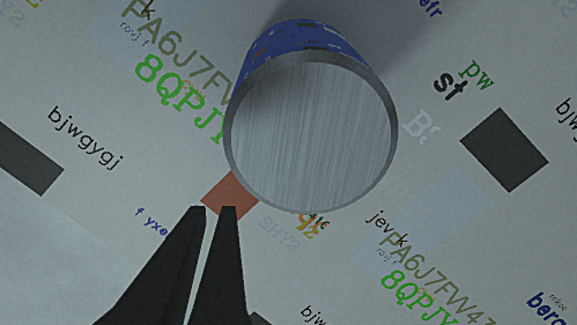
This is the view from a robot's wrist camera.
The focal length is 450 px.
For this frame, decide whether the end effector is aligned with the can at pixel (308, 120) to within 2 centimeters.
Nope
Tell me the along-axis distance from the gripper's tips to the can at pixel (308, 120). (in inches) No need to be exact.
2 inches from the fingertips.
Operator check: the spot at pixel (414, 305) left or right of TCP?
The spot at pixel (414, 305)? right.
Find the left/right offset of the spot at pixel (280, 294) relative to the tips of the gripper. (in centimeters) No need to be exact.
Roughly 2 centimeters right.
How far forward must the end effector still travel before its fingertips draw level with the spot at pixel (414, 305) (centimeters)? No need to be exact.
The spot at pixel (414, 305) is 16 centimeters ahead.
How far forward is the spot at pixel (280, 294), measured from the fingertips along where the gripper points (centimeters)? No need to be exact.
Close to 16 centimeters.
